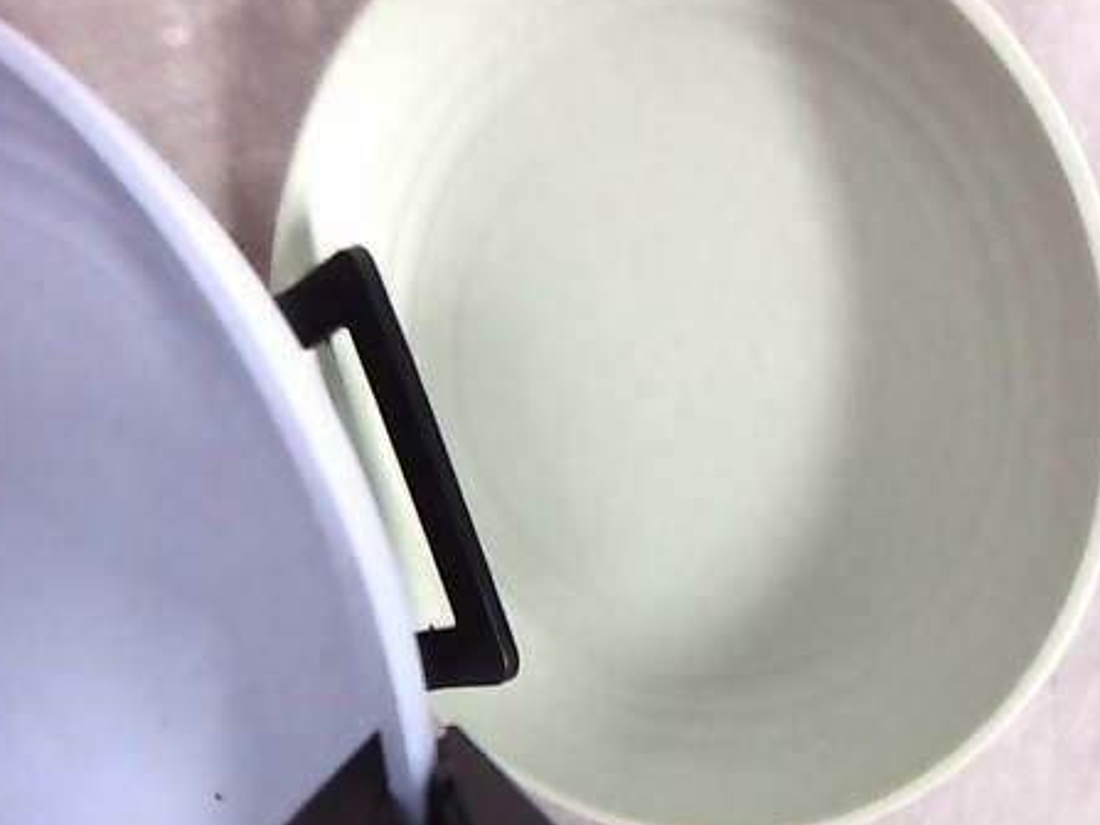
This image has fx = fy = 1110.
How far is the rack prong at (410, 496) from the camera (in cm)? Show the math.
Actual size ≈ 10.7 cm
Endpoints: (319, 263), (485, 685)
Size in the image = √((485 - 319)² + (685 - 263)²) = 453 px
Depth = focal length · actual size / size in the image = 1110 · 10.7 / 453 = 26.2 cm
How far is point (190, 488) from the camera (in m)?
0.152
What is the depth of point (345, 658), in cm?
14.6
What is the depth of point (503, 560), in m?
0.293
